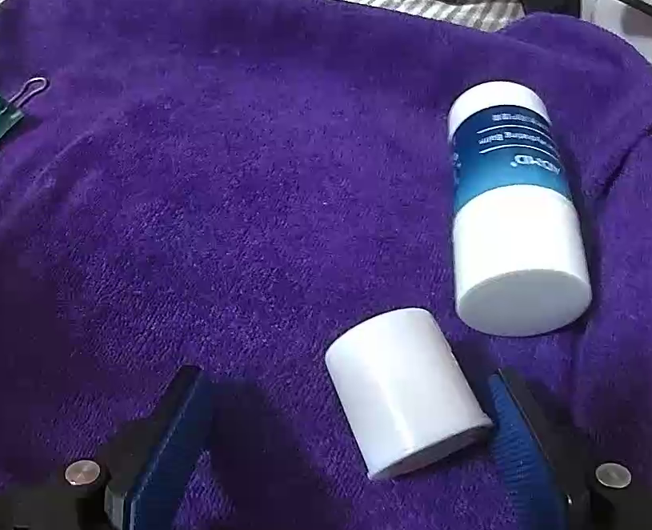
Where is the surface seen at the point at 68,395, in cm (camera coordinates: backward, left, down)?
(-12.5, 7.5, 3.8)

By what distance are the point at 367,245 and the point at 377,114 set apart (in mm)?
62

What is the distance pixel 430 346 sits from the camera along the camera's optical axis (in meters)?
0.104

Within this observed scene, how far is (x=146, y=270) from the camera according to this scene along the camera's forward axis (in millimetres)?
148

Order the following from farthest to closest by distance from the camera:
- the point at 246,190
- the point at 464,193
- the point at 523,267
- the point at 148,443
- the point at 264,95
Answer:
the point at 264,95 → the point at 246,190 → the point at 464,193 → the point at 523,267 → the point at 148,443

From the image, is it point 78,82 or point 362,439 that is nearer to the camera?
point 362,439

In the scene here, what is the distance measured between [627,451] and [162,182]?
0.540 feet

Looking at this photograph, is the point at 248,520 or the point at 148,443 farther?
the point at 248,520

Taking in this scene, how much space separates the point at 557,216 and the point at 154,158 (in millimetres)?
141

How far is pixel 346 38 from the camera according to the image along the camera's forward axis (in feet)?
0.595

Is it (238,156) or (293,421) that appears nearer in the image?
(293,421)

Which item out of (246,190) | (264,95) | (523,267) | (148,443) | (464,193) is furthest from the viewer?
(264,95)

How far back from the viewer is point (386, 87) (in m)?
0.183

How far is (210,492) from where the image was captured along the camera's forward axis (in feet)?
0.364

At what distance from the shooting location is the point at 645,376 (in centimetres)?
9.3

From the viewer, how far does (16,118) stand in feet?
0.630

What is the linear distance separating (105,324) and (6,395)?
0.134ft

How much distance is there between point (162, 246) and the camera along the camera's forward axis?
0.501 ft

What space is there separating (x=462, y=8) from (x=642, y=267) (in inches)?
8.18

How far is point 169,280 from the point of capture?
145 mm

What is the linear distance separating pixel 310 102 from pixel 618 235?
0.410 ft

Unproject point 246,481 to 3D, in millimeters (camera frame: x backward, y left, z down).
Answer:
(-113, 20, 54)

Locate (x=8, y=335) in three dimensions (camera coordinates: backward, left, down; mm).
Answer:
(-135, 104, 24)
